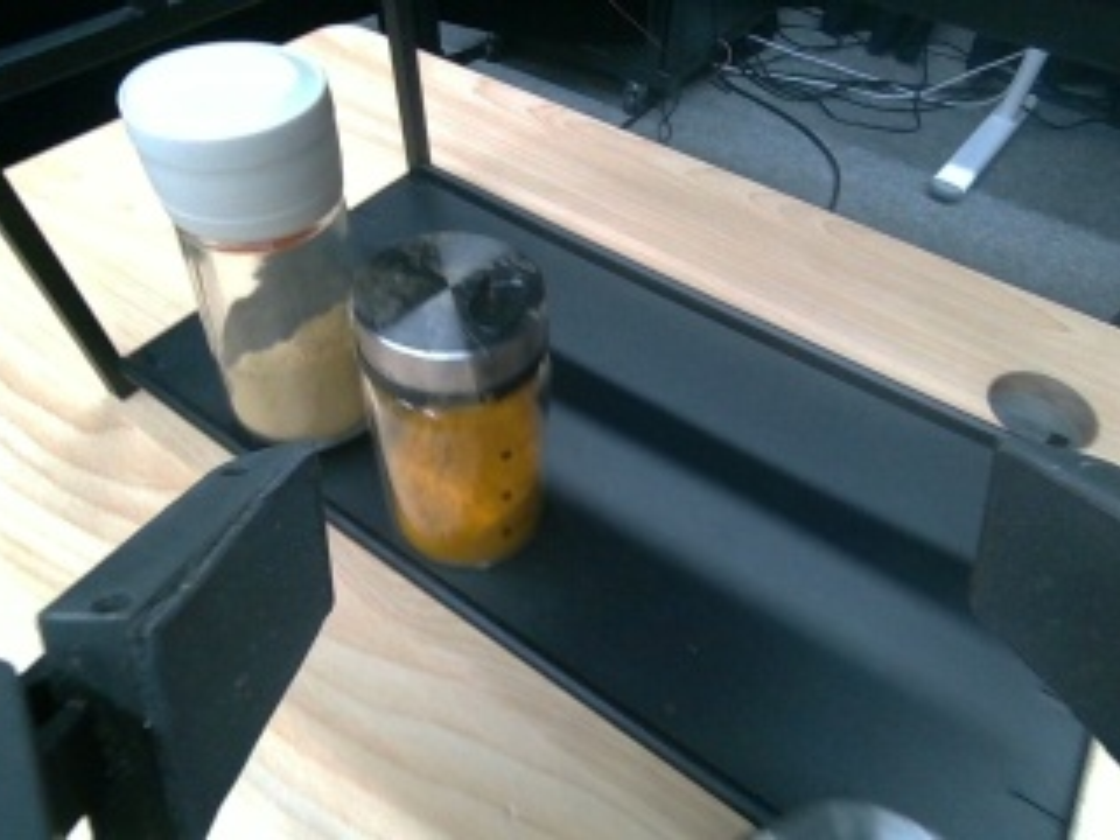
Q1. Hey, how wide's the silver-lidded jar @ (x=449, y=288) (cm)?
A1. 4.8 centimetres

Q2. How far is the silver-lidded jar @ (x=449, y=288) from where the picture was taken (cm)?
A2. 20.2 centimetres

